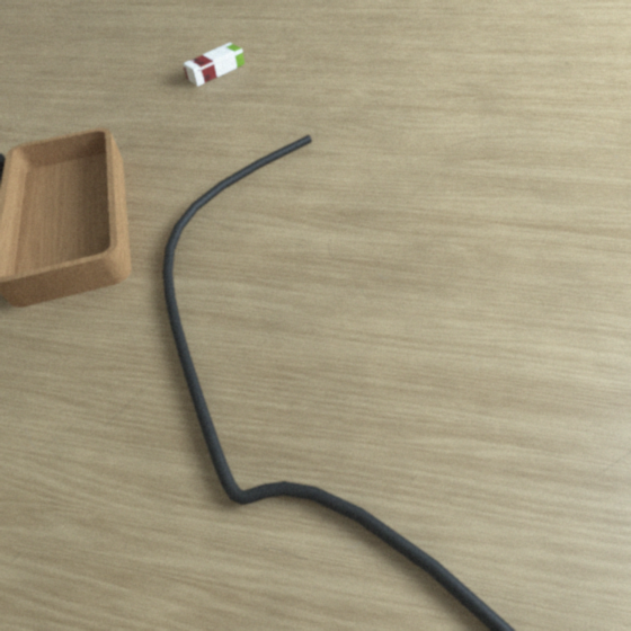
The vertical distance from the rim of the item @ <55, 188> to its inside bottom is 1.9 centimeters.
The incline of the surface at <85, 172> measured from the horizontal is 0 degrees.
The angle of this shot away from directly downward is 37 degrees.
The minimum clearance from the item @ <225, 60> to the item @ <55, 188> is 11.0 centimeters.
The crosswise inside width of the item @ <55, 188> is 6.7 centimeters.
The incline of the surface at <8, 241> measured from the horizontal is 90 degrees.
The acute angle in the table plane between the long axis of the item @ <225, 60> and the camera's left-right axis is 42 degrees.
